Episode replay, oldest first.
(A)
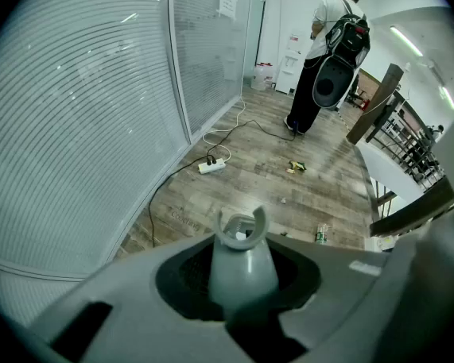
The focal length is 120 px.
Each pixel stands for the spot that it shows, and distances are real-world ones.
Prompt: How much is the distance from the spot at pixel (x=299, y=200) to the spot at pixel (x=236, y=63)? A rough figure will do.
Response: About 70 inches

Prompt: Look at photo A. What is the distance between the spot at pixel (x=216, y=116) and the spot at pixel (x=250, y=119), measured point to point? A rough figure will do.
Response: About 17 inches

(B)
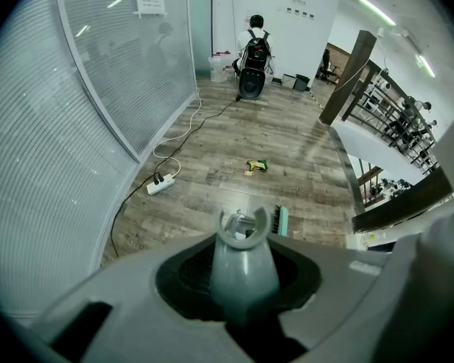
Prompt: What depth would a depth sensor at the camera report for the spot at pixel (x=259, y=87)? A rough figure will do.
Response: About 57 inches

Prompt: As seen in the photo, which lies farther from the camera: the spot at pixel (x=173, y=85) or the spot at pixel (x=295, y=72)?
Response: The spot at pixel (x=295, y=72)

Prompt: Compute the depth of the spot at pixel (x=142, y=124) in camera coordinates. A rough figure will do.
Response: About 35 inches

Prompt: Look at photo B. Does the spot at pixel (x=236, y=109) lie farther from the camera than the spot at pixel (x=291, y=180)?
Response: Yep

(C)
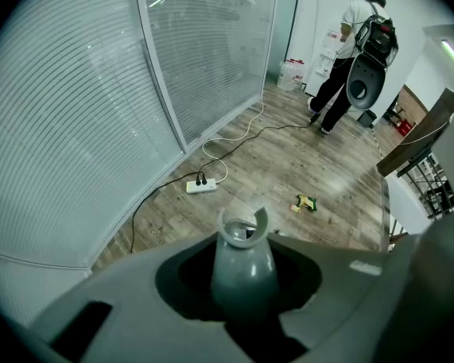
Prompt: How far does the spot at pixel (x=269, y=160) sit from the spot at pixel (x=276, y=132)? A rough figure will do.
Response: About 16 inches

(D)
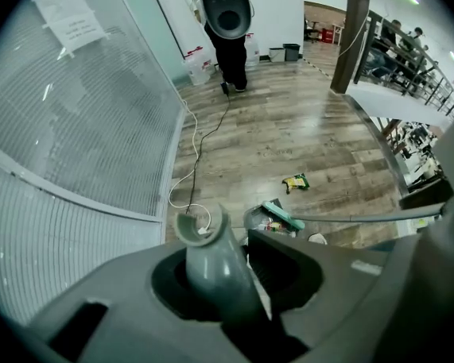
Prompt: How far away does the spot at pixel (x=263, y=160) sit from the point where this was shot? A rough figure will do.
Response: About 35 inches

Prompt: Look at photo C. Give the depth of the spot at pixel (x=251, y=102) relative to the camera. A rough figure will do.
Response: About 55 inches

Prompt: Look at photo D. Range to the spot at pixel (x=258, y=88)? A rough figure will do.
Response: About 50 inches

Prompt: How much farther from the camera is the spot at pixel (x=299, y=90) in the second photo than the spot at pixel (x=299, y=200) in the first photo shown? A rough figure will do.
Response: 43 inches

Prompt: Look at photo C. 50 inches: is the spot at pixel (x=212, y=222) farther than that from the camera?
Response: Nope

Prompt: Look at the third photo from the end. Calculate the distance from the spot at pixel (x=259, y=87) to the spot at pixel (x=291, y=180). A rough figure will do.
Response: About 58 inches

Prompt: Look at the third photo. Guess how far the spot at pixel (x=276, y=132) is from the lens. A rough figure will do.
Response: About 46 inches

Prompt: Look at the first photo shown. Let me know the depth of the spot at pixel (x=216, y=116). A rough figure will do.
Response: About 55 inches

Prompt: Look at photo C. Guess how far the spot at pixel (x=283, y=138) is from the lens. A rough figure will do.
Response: About 44 inches

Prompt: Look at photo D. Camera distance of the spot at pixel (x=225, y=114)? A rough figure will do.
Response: About 47 inches

